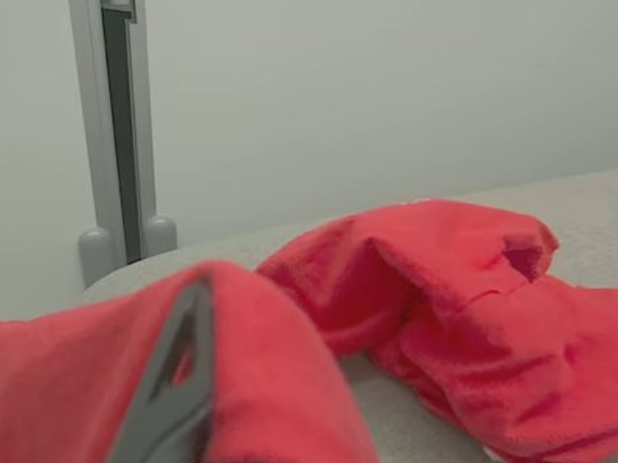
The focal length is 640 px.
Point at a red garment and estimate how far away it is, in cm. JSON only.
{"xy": [542, 358], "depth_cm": 23.7}
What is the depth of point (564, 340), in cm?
24.5
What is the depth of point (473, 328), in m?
0.24
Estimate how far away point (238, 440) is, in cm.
6.7
